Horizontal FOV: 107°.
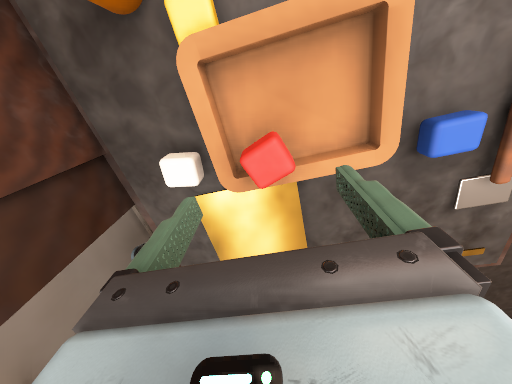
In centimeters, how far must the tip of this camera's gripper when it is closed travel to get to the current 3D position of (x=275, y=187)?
15.9

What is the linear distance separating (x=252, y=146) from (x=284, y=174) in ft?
0.17

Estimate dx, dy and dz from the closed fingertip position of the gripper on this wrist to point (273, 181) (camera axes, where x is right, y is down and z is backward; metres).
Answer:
(0.015, -0.013, -0.076)

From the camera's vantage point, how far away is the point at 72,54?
0.24 metres

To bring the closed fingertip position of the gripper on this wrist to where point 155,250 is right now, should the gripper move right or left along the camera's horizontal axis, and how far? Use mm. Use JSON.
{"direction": "left", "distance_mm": 62}

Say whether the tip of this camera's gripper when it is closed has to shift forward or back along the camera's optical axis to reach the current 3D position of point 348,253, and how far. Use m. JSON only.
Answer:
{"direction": "back", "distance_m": 0.095}

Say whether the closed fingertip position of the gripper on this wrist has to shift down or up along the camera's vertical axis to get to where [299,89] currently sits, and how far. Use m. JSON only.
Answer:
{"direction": "up", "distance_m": 0.131}

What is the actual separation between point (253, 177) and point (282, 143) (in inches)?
2.02

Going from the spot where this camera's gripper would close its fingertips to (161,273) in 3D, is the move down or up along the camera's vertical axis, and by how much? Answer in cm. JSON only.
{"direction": "down", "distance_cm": 2.9}

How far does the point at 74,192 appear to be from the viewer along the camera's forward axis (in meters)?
0.26

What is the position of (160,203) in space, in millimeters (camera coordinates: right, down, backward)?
(-171, 21, -342)

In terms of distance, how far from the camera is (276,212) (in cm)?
33.3

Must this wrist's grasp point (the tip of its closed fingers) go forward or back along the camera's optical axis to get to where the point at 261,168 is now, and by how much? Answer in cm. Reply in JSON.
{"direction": "forward", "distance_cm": 6.8}

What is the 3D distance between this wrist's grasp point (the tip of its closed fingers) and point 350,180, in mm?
63

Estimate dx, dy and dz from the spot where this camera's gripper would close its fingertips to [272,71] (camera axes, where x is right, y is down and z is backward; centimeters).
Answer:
(1.4, -14.9, -8.2)

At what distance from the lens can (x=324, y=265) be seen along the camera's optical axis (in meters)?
0.06

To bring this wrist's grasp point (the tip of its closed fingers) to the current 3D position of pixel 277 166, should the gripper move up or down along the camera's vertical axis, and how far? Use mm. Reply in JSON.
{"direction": "up", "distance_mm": 30}

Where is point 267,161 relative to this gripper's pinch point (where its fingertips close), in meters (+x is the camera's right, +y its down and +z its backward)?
(0.007, -0.035, -0.064)

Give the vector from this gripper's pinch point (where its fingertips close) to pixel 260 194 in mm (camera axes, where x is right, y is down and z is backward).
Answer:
(1, 3, -164)

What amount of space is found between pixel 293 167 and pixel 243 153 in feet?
0.20
